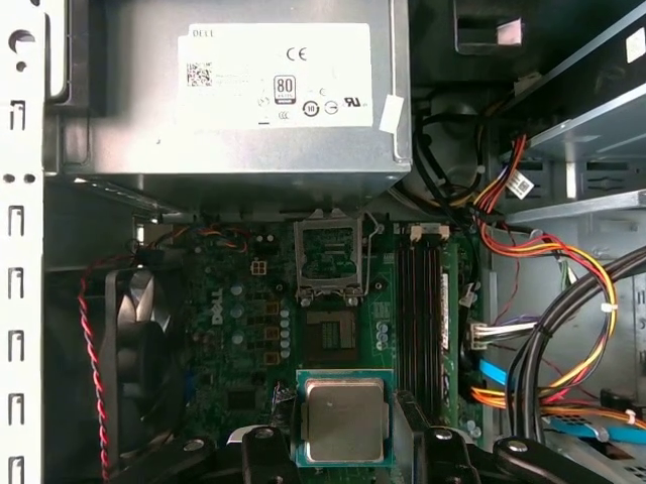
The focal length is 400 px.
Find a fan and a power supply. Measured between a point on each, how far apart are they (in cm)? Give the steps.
Fan: at (140, 353), depth ≈ 18.7 cm
Power supply: at (243, 101), depth ≈ 16.2 cm
Gap across the image ≈ 12.2 cm
Depth gap = 18.7 - 16.2 = 2.5 cm
Straight-line distance = sqrt(gap across the image^2 + depth gap^2) = sqrt(12.2^2 + 2.5^2) = 12.5 cm
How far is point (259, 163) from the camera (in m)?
0.162
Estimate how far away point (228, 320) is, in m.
0.300
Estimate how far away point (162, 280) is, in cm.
22.9
